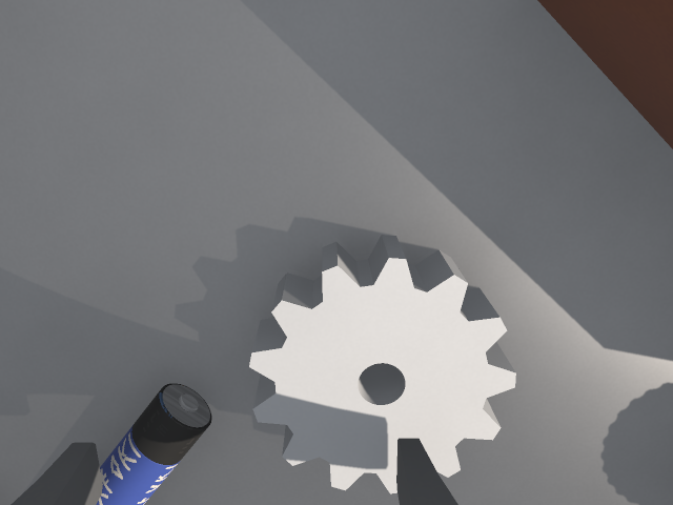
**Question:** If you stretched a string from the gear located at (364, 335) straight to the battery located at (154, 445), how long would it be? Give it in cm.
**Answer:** 5.5 cm

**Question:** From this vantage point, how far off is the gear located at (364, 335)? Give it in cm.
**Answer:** 11.9 cm

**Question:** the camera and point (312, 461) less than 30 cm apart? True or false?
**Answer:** true

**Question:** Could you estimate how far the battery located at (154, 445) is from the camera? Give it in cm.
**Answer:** 12.9 cm

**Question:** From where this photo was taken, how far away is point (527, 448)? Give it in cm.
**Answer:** 14.7 cm

